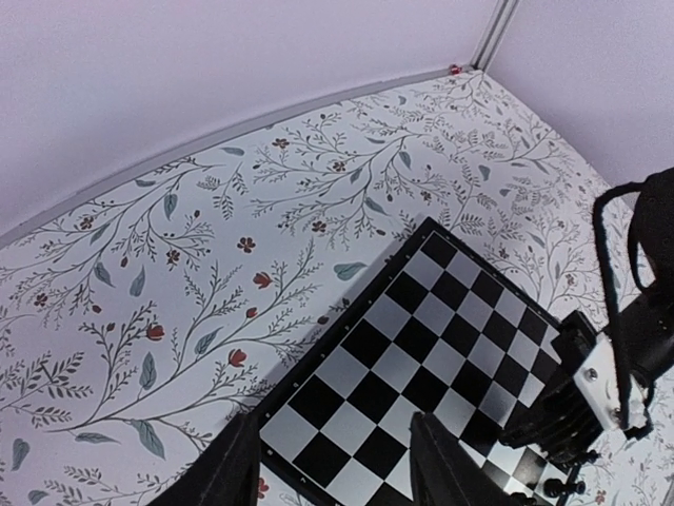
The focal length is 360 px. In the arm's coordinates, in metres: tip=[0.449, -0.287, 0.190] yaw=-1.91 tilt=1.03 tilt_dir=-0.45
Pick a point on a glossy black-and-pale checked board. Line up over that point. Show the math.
Glossy black-and-pale checked board: at (443, 337)
Spot straight below the gripper: (292, 445)
Gap right in the picture ~ 0.127 m
Gap up in the picture ~ 0.090 m
Picture right, in the arm's axes = (cos(yaw), sin(yaw)) = (cos(-1.91), sin(-1.91)) = (-0.333, -0.943)
Picture up, in the arm's axes = (-sin(yaw), cos(yaw)) = (0.943, -0.333)
Move = gap right * picture right + gap up * picture up = 0.127 * (-0.333, -0.943) + 0.090 * (0.943, -0.333) = (0.043, -0.150) m
Target = tip + move = (0.449, -0.287) + (0.043, -0.150) = (0.492, -0.437) m
Length of the move = sqrt(0.043**2 + (-0.150)**2) = 0.156 m
Already lined up (within 0.02 m)? 0.156 >= 0.02, so no
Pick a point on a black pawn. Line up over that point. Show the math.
Black pawn: at (555, 487)
Spot straight below the gripper: (292, 445)
Gap right in the picture ~ 0.225 m
Gap up in the picture ~ -0.061 m
Picture right, in the arm's axes = (cos(yaw), sin(yaw)) = (cos(-1.91), sin(-1.91)) = (-0.333, -0.943)
Picture up, in the arm's axes = (-sin(yaw), cos(yaw)) = (0.943, -0.333)
Move = gap right * picture right + gap up * picture up = 0.225 * (-0.333, -0.943) + (-0.061) * (0.943, -0.333) = (-0.132, -0.192) m
Target = tip + move = (0.449, -0.287) + (-0.132, -0.192) = (0.317, -0.479) m
Length of the move = sqrt((-0.132)**2 + (-0.192)**2) = 0.233 m
Already lined up (within 0.02 m)? 0.233 >= 0.02, so no
